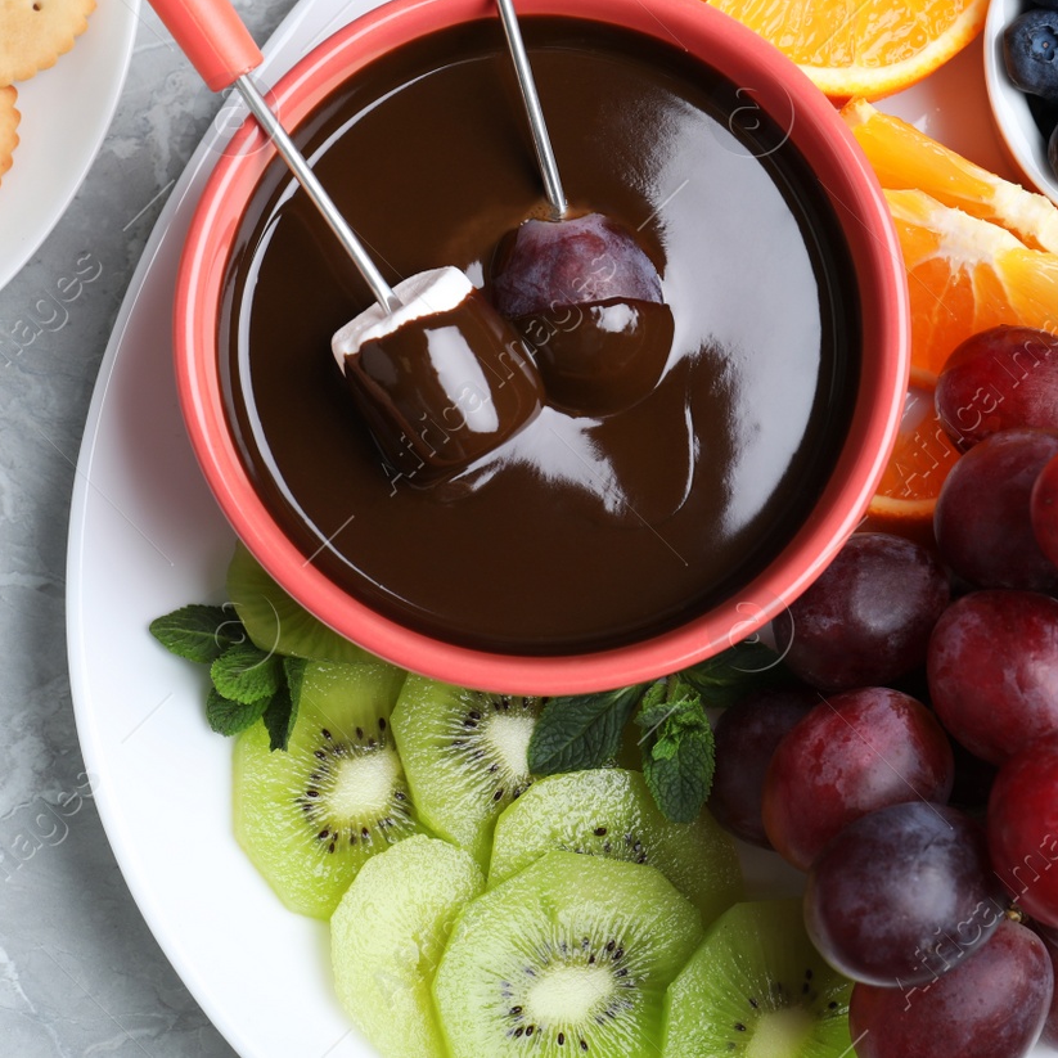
Input: Relative to the camera, is the melted chocolate nearer than the kiwi slice at pixel [324, 787]? Return a boolean.
Output: True
Input: Relative to the camera, is the spot at [286, 822] nearer than the spot at [307, 413]? Return a boolean.
Output: False
Input: how far away is the spot at [1011, 358] from the camera in this shot
Use a full sentence.
Output: From where the picture was taken, the spot at [1011, 358] is about 325 mm away.
